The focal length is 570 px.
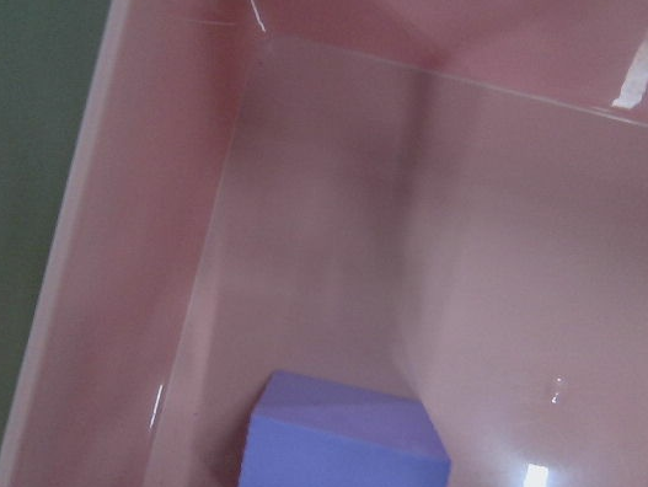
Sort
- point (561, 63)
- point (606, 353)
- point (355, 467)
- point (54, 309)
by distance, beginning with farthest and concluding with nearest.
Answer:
point (606, 353) → point (561, 63) → point (355, 467) → point (54, 309)

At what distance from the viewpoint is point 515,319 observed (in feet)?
0.746

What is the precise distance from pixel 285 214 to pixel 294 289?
0.031m

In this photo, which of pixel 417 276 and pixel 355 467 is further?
pixel 417 276

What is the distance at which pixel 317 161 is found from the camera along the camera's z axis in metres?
0.232

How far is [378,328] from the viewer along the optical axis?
0.230 meters

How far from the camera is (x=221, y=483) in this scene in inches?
9.13

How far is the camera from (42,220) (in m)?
0.236

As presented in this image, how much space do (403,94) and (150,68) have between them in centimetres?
10.9

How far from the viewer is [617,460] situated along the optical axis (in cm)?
22.5

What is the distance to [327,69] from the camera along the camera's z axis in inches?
9.13

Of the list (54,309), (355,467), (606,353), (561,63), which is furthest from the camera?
(606,353)

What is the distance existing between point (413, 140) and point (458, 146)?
18 millimetres

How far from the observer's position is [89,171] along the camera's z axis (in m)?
0.140

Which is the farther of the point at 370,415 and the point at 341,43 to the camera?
the point at 341,43

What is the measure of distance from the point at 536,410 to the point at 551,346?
0.026 metres

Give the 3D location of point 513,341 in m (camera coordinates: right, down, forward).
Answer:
(0.076, 0.039, 0.227)

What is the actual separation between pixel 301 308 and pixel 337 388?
3.5 centimetres

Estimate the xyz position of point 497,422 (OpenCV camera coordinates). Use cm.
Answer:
(6.9, 7.2, 22.7)

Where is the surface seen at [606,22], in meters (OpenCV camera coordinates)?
(0.081, -0.064, 0.166)

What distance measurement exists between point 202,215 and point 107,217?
70 mm

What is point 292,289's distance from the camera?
0.232m

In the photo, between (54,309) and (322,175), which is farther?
(322,175)
